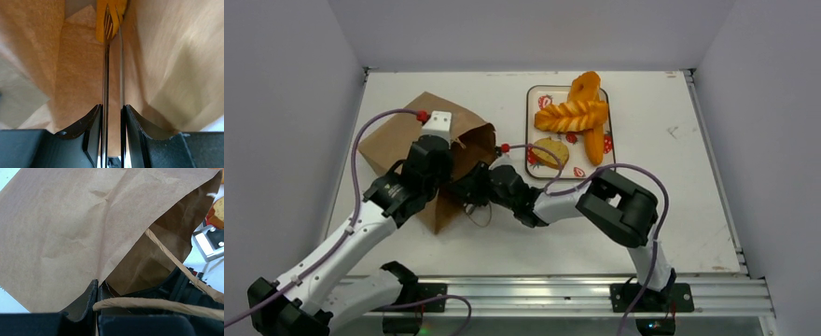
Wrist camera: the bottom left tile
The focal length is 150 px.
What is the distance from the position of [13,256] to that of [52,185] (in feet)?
0.447

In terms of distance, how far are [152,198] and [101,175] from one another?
0.102 meters

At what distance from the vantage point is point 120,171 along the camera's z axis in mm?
210

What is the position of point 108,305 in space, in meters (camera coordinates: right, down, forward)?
(-0.002, 0.029, 0.083)

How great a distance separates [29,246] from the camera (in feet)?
0.806

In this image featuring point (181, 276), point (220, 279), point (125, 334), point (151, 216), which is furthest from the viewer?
point (220, 279)

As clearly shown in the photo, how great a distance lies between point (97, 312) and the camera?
0.078m

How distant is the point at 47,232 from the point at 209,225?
0.225 meters

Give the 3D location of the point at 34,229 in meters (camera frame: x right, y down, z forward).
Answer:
(-0.127, -0.037, 0.249)

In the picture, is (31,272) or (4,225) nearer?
(31,272)

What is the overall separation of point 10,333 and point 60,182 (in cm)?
26.7

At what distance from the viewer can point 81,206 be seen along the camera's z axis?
224 mm

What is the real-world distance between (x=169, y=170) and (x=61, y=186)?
16.8 centimetres

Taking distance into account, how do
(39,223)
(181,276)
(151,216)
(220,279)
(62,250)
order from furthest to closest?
1. (220,279)
2. (39,223)
3. (62,250)
4. (181,276)
5. (151,216)

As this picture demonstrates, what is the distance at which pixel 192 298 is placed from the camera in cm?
16.4

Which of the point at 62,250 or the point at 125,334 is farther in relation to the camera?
the point at 62,250

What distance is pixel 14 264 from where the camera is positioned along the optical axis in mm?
246

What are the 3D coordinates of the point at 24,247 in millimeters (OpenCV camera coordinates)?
(-146, -8, 249)

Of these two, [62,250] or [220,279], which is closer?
[62,250]

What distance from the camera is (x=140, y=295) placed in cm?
20.3

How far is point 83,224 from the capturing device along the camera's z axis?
21.9cm

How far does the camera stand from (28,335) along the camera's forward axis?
30 mm

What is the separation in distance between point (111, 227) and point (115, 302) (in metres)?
0.097
